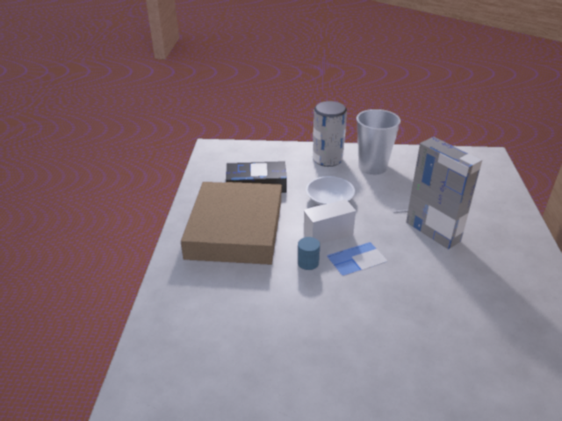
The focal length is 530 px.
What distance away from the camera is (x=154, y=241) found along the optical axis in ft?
6.158

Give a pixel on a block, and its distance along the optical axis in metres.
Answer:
(329,221), 0.887 metres

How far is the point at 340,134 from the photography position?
106.4 centimetres

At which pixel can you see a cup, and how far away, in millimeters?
(376, 139), 1023 millimeters

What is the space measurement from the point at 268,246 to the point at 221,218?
0.107 m

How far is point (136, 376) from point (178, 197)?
40.7 cm

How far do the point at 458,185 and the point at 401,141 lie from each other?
5.462ft

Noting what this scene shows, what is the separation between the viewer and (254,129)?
254.3cm

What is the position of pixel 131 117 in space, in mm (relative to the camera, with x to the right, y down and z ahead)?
(-753, -471, 2653)

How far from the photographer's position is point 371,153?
41.23 inches

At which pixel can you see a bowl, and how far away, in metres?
[329,189], 1.031 metres

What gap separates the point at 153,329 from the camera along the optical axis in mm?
760

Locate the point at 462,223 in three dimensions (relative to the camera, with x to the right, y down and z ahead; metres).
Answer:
(0.302, 0.021, 0.878)

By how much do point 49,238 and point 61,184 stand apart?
1.150 ft

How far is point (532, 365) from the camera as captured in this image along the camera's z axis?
2.320 feet

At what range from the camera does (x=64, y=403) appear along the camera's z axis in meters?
1.361

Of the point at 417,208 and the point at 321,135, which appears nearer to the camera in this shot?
the point at 417,208

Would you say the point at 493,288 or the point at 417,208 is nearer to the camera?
the point at 493,288

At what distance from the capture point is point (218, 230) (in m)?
0.874

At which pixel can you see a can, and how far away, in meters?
[328,133], 1.056 meters

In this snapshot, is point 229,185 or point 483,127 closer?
point 229,185
